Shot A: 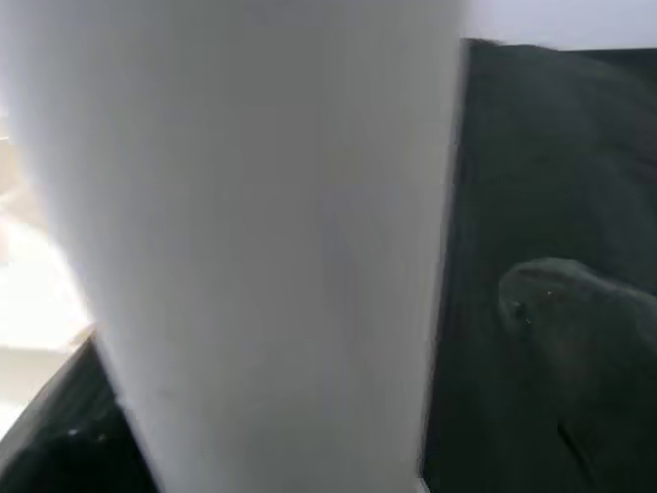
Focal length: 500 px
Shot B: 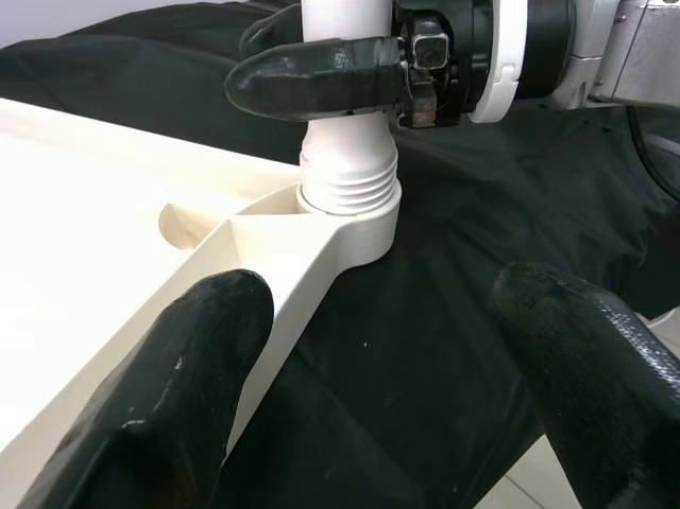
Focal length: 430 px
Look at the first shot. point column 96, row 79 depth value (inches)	3.0
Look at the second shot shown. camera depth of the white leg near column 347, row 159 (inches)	7.5
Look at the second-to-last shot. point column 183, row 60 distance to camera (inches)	2.5
